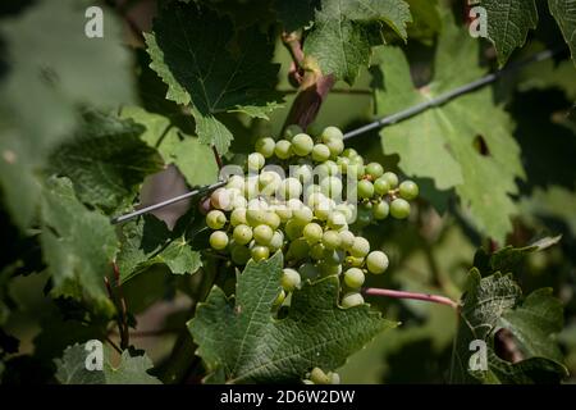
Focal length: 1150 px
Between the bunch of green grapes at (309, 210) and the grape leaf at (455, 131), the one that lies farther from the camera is the grape leaf.
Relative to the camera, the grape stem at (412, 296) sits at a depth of 69.6cm.
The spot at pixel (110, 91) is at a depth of 49.2cm.
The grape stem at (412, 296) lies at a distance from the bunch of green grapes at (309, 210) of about 10.3cm.
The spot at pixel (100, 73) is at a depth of 49.5cm.
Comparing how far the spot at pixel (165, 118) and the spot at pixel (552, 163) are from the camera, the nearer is the spot at pixel (165, 118).
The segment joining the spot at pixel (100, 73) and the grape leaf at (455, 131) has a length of 37.4cm.
